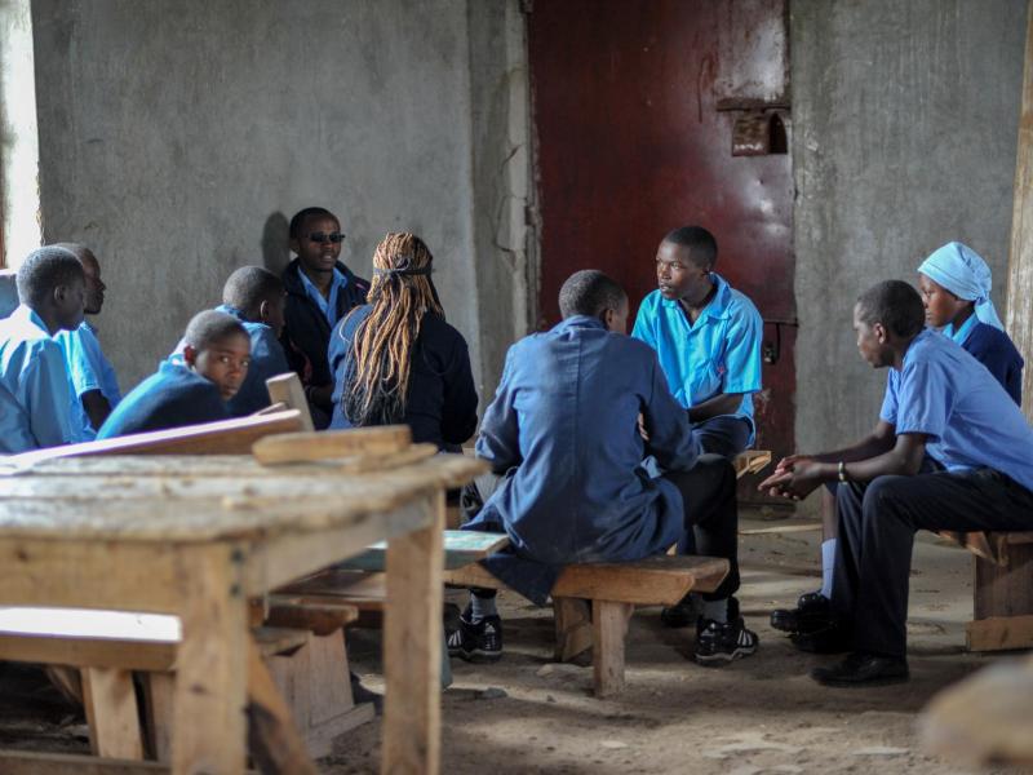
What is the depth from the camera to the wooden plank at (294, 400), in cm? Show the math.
Edges: (288, 372), (307, 430)
Real size parallel to the image plane ≈ 17.9 cm
Apparent size = √((307 - 288)² + (430 - 372)²) = 61 px
Focal length ≈ 1480 px
Distance from the camera = focal length × real size / apparent size = 1480 × 17.9 / 61 = 434.3 cm
